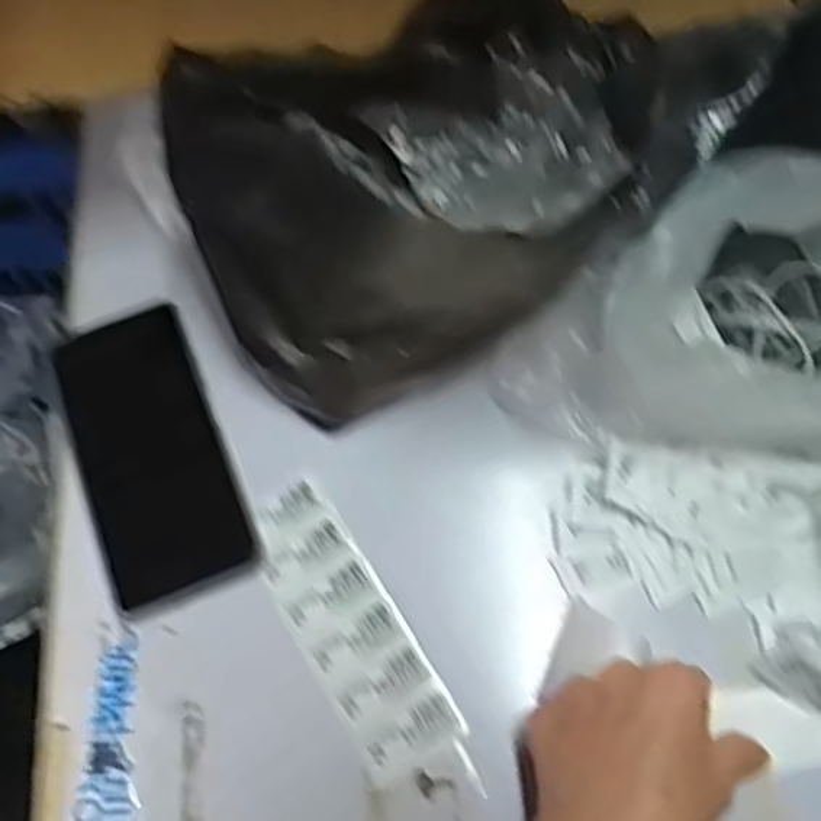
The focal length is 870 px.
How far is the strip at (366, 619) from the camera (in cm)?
43.6
